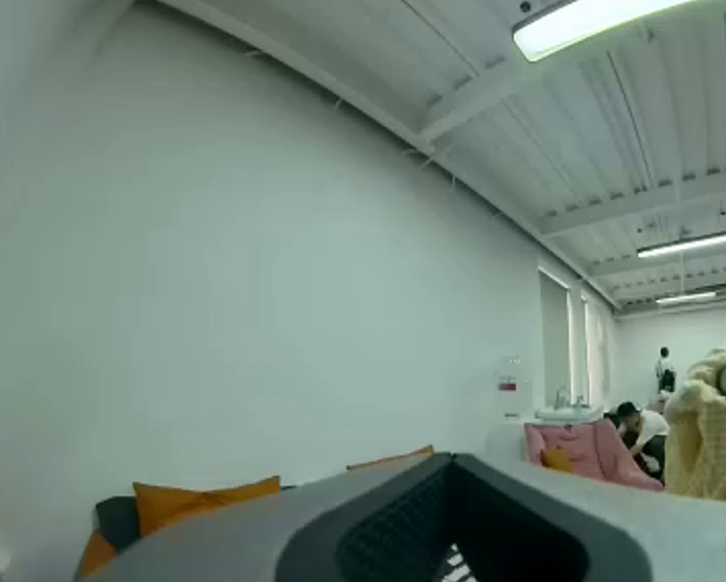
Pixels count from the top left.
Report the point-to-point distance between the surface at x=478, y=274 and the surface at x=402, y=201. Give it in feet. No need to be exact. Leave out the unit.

3

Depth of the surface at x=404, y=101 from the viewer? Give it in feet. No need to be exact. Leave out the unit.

6

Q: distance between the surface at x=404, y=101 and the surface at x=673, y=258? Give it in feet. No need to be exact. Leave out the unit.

13

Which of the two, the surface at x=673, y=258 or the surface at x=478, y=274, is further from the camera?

surface at x=673, y=258

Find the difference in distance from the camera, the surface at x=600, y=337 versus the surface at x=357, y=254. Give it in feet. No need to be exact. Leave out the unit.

7

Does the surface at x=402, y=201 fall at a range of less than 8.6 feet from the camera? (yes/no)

Yes.

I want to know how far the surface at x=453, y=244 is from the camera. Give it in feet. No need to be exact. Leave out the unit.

7

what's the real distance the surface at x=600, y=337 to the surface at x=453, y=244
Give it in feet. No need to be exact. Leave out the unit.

12

